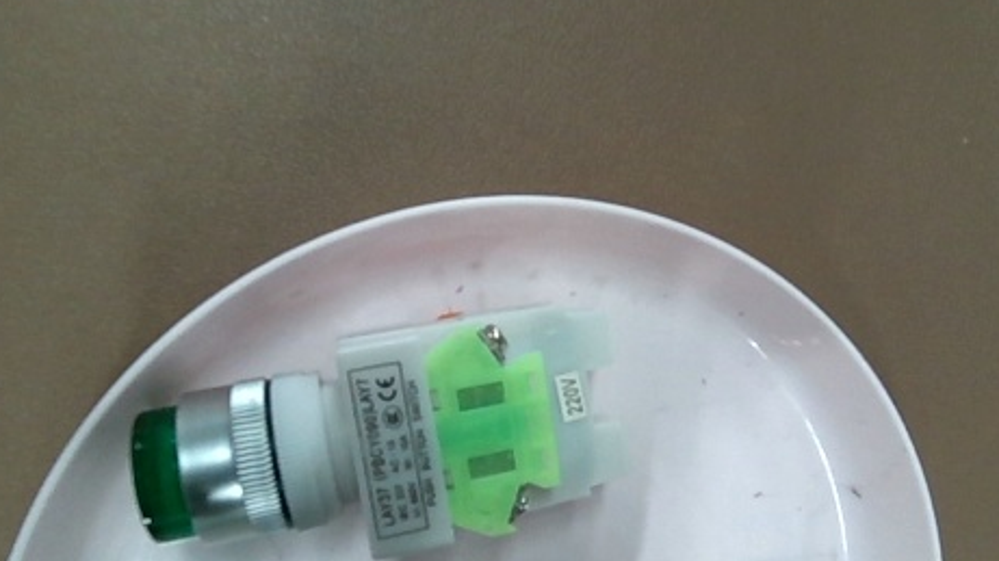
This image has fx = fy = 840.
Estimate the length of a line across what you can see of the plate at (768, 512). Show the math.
Actual size ≈ 16.9 cm
Opposite edges: (37, 496), (918, 465)
Size in pixels = √((918 - 37)² + (496 - 465)²) = 882 px
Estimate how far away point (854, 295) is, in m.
0.190
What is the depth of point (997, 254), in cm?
19.9
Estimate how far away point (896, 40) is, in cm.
18.8
